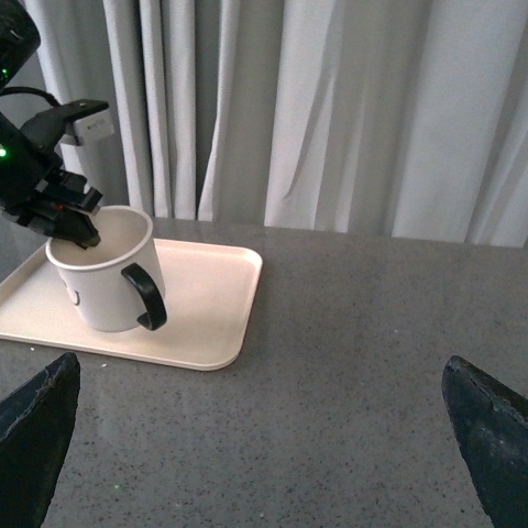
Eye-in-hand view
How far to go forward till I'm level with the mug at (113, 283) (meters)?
0.250
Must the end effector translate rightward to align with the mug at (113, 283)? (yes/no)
No
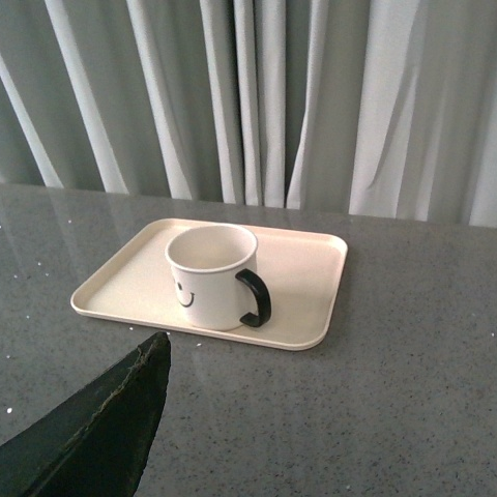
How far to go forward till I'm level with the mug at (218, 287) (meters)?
0.255
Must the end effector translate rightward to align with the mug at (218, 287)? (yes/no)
No
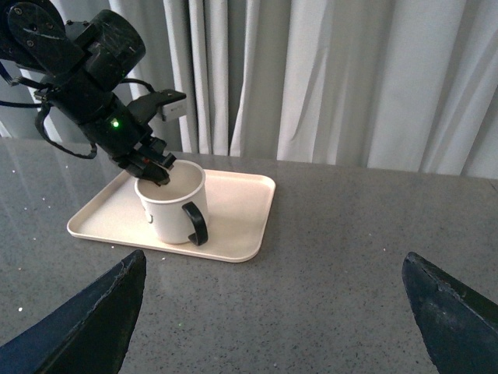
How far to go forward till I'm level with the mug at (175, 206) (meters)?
0.254
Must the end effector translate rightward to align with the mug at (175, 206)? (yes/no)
No
